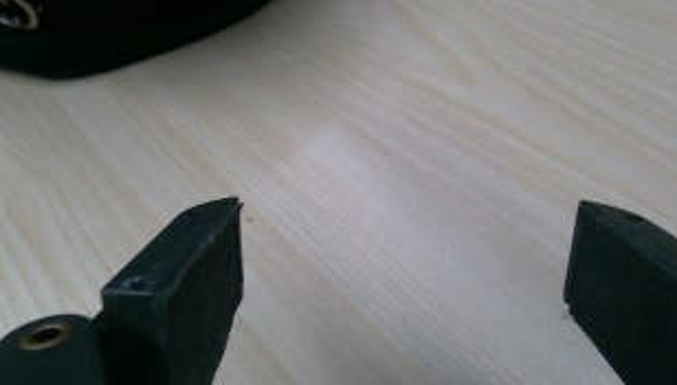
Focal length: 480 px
Q: Is the gap between the camera and point 627,203 smaller than 2.9 in? (yes/no)
A: no
Q: what is distance of the point at 5,7 to the camera
A: 8.2 in
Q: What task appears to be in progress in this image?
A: No specific task is evident, as the open gripper is holding nothing.
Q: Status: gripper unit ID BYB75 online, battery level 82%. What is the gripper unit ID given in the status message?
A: The unit ID is BYB75.
Q: Need depth of point 425,201 from the camera.
A: 6.7 in
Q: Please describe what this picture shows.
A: The picture shows two dark gripper fingers held open above a pale wood-grain surface, with part of a black object visible at the upper left.
Q: Compare the depth of point 104,144 and point 258,291. Which is farther?
A: point 104,144
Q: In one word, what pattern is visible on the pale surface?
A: Woodgrain
